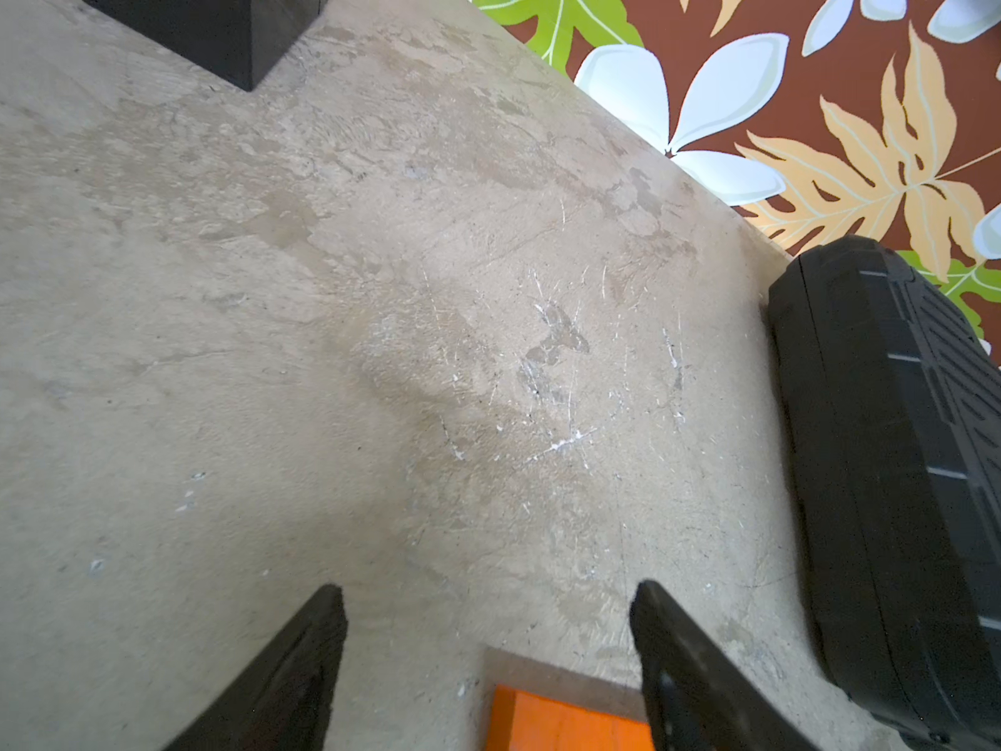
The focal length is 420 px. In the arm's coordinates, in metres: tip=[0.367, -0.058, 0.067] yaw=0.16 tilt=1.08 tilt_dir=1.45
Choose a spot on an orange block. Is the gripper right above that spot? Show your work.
Orange block: pixel (534, 723)
Spot straight below the gripper: (418, 617)
Offset right in the picture: about 0.034 m
Offset up in the picture: about -0.026 m
Picture right, in the arm's axes = (cos(yaw), sin(yaw)) = (cos(0.16), sin(0.16)) = (0.987, 0.159)
Picture up, in the arm's axes = (-sin(yaw), cos(yaw)) = (-0.159, 0.987)
Move = offset right * picture right + offset up * picture up = 0.034 * (0.987, 0.159) + (-0.026) * (-0.159, 0.987) = (0.038, -0.020) m
Goal = tip + move = (0.367, -0.058) + (0.038, -0.020) = (0.405, -0.078) m
Length of the move = sqrt(0.038^2 + (-0.020)^2) = 0.043 m
Lined up (within 0.02 m)? 0.043 >= 0.02, so no
